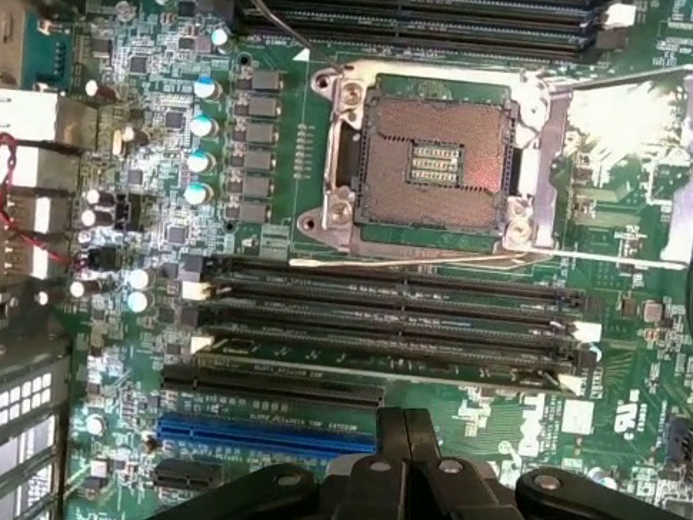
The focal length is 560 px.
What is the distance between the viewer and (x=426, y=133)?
219 mm

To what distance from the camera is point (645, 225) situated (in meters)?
0.22

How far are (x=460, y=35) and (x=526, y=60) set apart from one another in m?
0.03

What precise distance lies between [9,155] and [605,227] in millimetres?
226

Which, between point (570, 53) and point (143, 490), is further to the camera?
point (143, 490)

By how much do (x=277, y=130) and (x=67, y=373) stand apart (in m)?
0.13

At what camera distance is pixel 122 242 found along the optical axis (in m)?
0.23

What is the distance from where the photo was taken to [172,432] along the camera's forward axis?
22.6 cm

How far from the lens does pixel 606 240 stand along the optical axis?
8.58 inches

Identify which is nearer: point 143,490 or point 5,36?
point 5,36

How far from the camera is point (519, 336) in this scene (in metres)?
0.22

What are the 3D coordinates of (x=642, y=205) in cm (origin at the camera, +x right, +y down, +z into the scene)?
(11.6, -2.1, 21.6)

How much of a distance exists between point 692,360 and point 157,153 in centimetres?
23.0

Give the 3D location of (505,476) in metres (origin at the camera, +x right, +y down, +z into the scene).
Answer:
(0.065, 0.088, 0.226)

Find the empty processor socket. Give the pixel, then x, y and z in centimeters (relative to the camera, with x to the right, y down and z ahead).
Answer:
[425, 160], at (3.1, -3.9, 22.0)

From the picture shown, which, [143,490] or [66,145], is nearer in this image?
[66,145]

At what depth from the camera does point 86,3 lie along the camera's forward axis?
0.23m

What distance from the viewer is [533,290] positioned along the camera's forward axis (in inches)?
8.61
